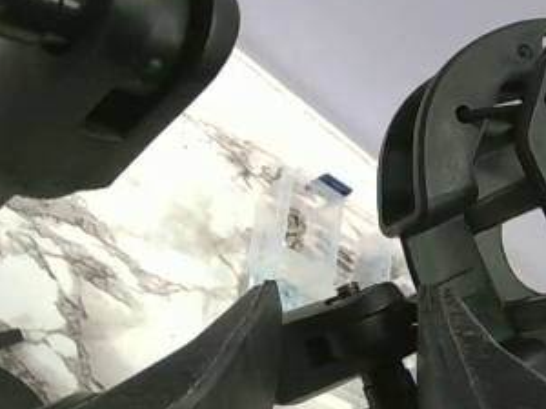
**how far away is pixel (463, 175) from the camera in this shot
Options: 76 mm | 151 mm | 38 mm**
151 mm

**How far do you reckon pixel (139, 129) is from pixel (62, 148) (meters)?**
0.009 m

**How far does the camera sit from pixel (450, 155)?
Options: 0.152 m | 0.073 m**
0.152 m

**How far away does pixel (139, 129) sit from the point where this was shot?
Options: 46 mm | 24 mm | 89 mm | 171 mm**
89 mm

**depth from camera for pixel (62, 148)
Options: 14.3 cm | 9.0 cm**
9.0 cm

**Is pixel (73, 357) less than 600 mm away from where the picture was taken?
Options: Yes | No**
Yes

